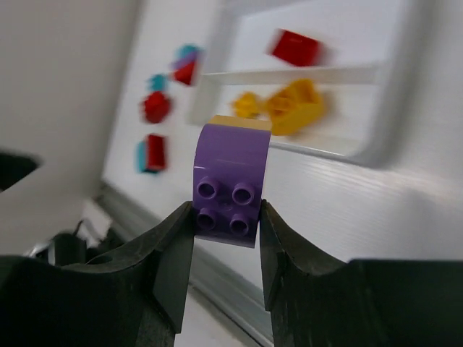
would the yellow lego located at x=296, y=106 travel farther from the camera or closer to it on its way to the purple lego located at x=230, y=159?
closer

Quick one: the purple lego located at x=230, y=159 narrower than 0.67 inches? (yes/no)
no

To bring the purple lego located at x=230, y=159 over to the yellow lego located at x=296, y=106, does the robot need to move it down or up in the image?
up

